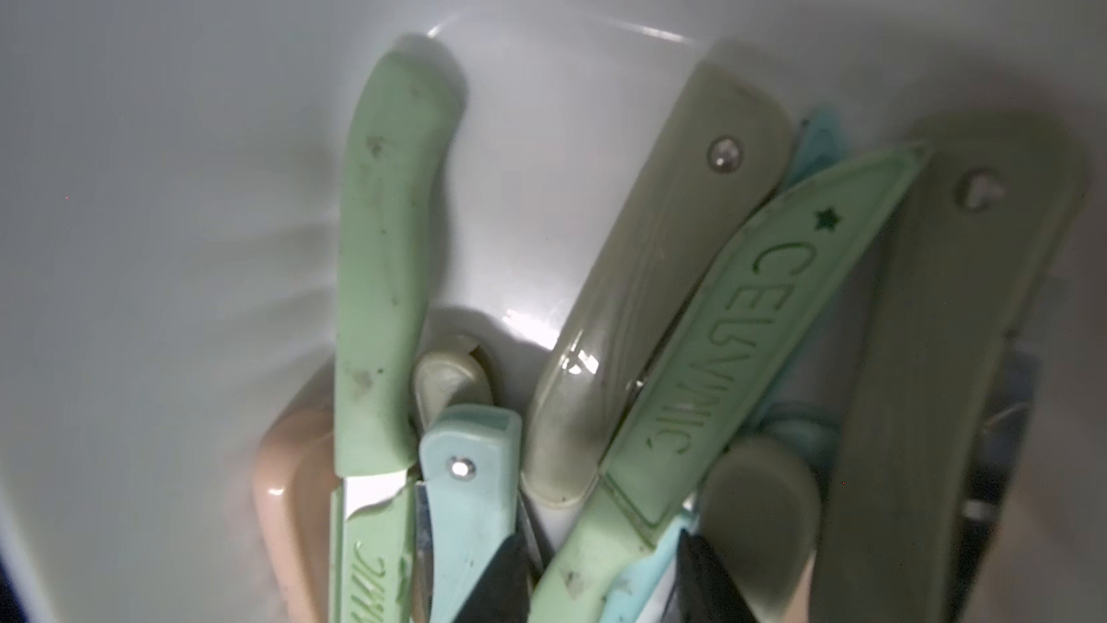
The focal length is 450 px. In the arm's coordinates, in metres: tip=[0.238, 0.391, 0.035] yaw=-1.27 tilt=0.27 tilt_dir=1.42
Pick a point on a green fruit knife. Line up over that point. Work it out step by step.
Green fruit knife: at (714, 343)
Spot straight below the gripper: (616, 555)
Gap right in the picture ≈ 0.017 m
Gap up in the picture ≈ 0.048 m
Picture right, in the arm's axes = (cos(yaw), sin(yaw)) = (cos(-1.27), sin(-1.27)) = (0.296, -0.955)
Picture up, in the arm's axes = (-sin(yaw), cos(yaw)) = (0.955, 0.296)
Move = gap right × picture right + gap up × picture up = 0.017 × (0.296, -0.955) + 0.048 × (0.955, 0.296) = (0.051, -0.002) m
New position = tip + move = (0.238, 0.391) + (0.051, -0.002) = (0.289, 0.389) m
Length of the move = √(0.051² + (-0.002)²) = 0.051 m
Lined up before moving (within 0.02 m)? 0.051 ≥ 0.02, so no
